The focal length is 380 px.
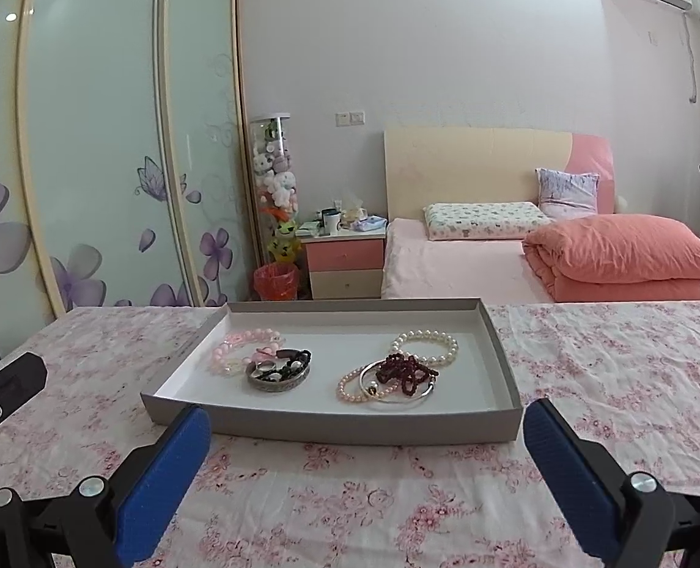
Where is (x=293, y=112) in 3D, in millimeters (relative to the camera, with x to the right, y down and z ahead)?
(-361, -1081, 2185)

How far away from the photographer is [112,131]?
113.3 cm

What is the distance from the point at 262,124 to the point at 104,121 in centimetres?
114.2

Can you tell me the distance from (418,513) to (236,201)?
2.213 metres

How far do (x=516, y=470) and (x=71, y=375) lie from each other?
51.5 cm

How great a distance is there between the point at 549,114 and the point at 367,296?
5.357 ft

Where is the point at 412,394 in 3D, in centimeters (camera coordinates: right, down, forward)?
(5.6, 9.8, 32.3)

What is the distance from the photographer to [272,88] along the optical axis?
214.1 centimetres

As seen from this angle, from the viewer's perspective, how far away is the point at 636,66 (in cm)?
169.3

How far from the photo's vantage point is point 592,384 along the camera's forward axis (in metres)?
0.296

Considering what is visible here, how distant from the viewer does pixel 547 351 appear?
366 millimetres

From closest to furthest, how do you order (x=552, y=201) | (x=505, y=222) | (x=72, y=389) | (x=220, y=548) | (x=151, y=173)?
(x=220, y=548)
(x=72, y=389)
(x=151, y=173)
(x=505, y=222)
(x=552, y=201)

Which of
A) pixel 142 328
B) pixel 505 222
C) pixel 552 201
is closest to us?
pixel 142 328

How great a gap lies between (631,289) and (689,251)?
29.0 cm

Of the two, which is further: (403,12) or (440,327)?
(403,12)

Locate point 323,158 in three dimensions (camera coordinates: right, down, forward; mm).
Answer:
(-172, -786, 2271)

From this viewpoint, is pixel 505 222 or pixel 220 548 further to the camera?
pixel 505 222

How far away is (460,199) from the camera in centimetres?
215.9

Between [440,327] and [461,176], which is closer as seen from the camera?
[440,327]

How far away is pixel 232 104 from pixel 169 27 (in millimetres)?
796

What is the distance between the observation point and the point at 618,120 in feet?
6.127

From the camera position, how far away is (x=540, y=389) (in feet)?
1.018

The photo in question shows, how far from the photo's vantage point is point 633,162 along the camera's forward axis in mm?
1948
